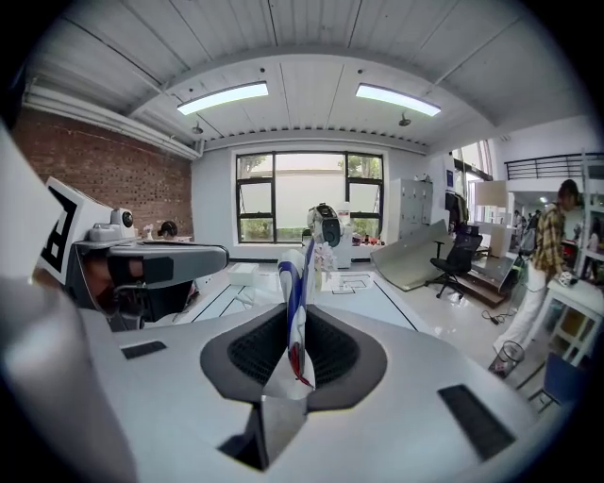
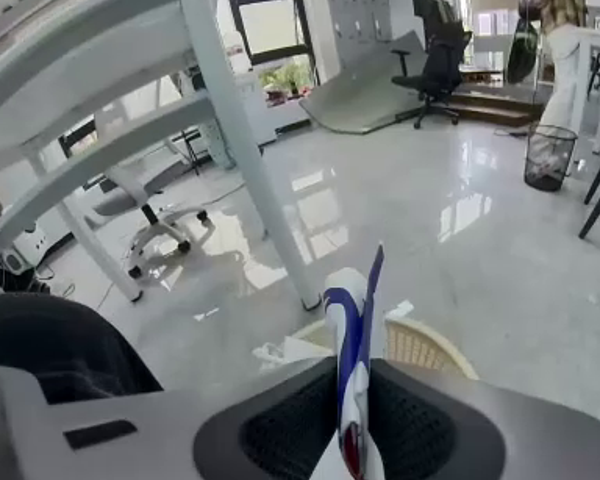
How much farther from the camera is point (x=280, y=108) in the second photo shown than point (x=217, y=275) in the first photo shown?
1.6 feet
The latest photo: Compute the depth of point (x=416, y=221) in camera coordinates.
2.8 feet
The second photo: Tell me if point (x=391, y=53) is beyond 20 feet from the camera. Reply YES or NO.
NO
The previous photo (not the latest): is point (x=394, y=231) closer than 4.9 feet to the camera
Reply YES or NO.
NO
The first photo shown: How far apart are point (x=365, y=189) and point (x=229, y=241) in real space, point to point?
11.4 feet
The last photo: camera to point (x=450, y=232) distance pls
2.4 feet
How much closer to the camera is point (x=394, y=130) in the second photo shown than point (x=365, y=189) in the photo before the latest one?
4.0 feet
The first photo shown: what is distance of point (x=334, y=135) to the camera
8.5 feet
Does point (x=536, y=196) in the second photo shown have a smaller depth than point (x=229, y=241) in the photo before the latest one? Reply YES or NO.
YES
